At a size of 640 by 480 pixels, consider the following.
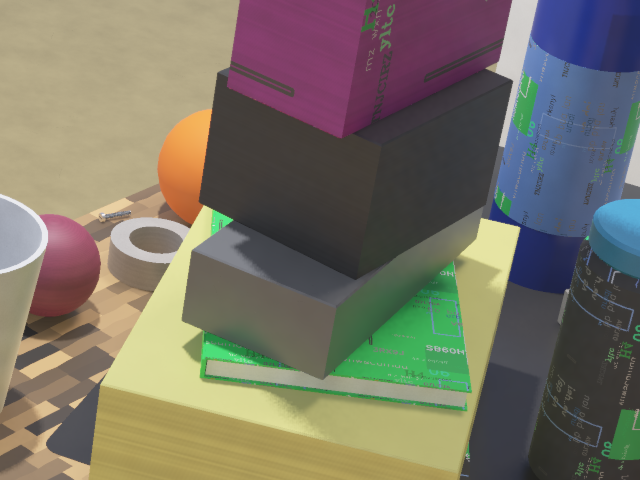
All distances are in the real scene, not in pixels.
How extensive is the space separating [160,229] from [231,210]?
0.797 ft

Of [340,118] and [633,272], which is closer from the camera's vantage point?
[340,118]

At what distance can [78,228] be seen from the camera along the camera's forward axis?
3.641 ft

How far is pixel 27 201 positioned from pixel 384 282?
166.8 centimetres

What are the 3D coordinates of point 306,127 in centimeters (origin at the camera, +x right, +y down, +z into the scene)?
(-0.6, -5.1, 91.7)

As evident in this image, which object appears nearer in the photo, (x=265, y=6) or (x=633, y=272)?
(x=265, y=6)

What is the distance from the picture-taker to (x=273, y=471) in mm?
918

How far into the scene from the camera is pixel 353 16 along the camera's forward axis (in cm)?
86.8

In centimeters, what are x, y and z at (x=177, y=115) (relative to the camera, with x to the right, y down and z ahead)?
(-20.1, -17.6, 286.0)

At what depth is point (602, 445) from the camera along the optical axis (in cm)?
102.1

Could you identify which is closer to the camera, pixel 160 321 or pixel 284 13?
pixel 284 13

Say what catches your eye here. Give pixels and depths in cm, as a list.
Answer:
- box [356,174]: 90.9 cm

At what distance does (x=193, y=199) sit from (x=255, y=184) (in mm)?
264

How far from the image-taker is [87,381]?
42.37 inches

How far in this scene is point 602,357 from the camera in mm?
1001

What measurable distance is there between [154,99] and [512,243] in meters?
1.840

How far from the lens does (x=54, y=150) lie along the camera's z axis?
2707 mm

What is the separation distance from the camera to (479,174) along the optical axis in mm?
995
